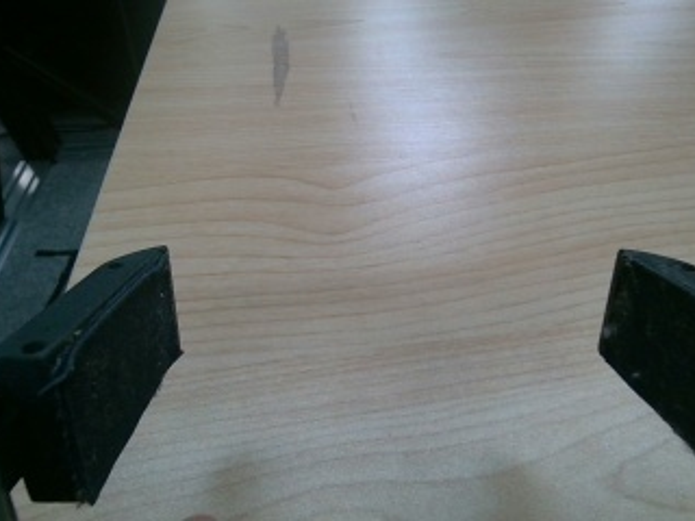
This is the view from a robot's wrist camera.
Question: Work out how far the point at (580, 83) is from the camera's viewpoint.
Answer: approximately 0.266 m

Question: Calculate the distance from the point at (400, 424) to the point at (53, 92).
Answer: approximately 1.590 m

Question: Is the distance from the camera to the point at (140, 485) smaller than the distance from the camera to the point at (53, 92)? Answer yes or no.
Answer: yes

Question: Let me know whether the point at (244, 252) is farther from the camera than 0.24 m. Answer yes or no.
Answer: no

Question: How much distance lies between the point at (14, 120) and the point at (357, 291), point to point?
Answer: approximately 1.567 m

